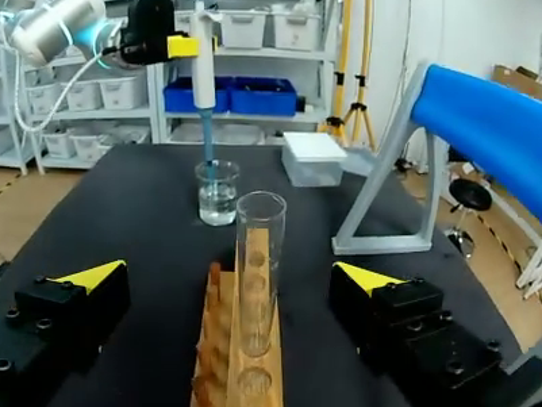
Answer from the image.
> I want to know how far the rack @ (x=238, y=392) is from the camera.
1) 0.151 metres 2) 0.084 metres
1
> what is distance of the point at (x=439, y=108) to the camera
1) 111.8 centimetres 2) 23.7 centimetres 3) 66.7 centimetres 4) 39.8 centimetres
2
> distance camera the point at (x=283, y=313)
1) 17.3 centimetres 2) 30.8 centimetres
2
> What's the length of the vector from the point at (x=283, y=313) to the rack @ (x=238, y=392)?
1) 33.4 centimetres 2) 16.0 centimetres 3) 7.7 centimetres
2
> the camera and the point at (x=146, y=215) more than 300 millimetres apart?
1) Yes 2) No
1
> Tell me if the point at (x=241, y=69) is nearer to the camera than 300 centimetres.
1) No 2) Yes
2
